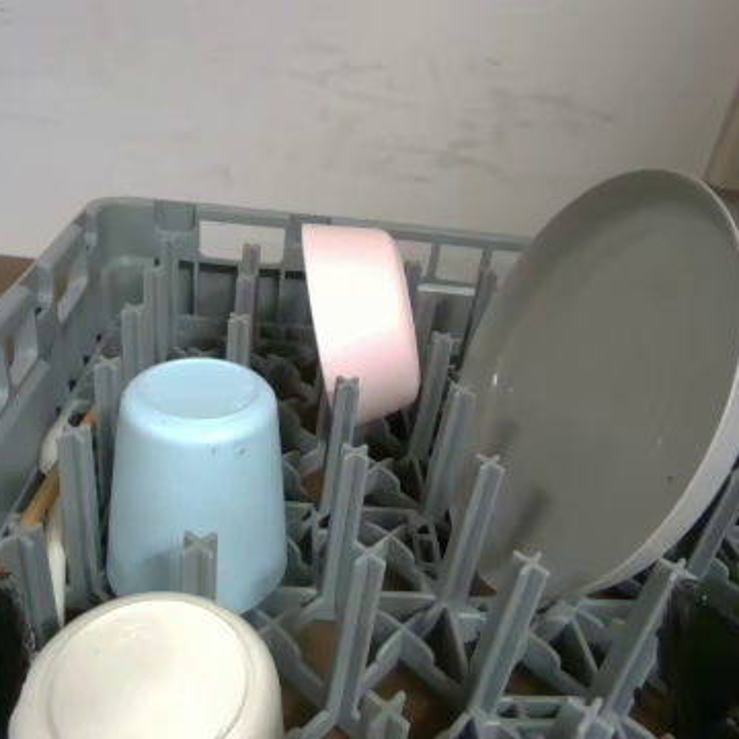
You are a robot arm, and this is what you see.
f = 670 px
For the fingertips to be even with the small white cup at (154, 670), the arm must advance 3.3 cm.
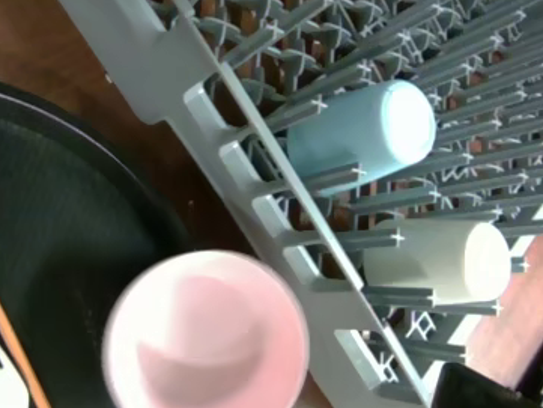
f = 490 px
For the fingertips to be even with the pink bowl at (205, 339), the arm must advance 17.2 cm.
